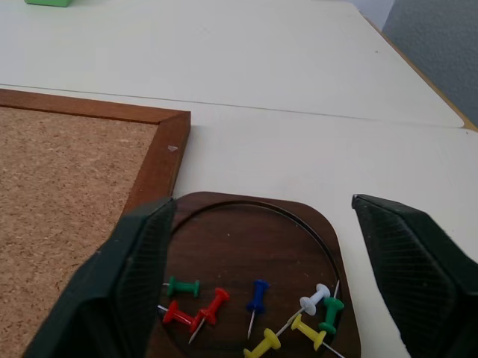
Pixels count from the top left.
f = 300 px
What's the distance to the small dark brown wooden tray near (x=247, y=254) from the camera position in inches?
Roughly 6 inches.
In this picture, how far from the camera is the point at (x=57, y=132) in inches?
Roughly 7 inches.
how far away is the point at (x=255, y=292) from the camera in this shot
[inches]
Roughly 5 inches.
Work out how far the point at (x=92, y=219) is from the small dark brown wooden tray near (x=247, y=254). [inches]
Roughly 3 inches.
